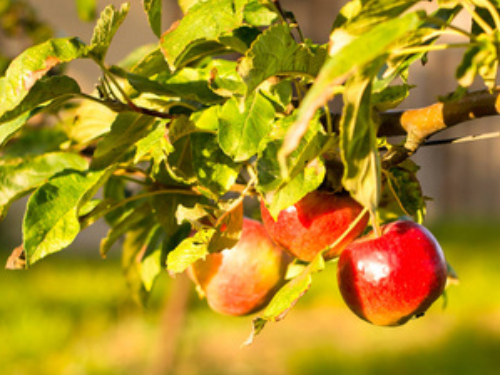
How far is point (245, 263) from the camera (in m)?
0.77
